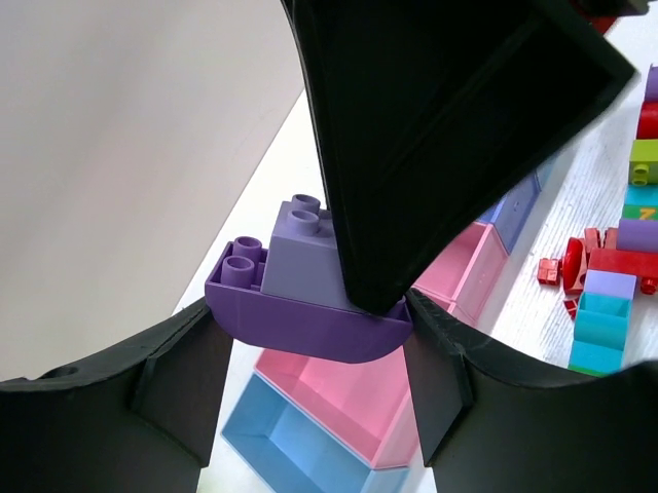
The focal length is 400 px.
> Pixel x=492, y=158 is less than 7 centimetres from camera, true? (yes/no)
no
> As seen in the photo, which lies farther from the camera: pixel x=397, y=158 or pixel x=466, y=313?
pixel x=466, y=313
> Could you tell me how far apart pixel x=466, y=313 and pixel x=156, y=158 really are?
About 45 centimetres.
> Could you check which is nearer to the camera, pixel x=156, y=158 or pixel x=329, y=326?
Pixel x=329, y=326 is the nearer one.
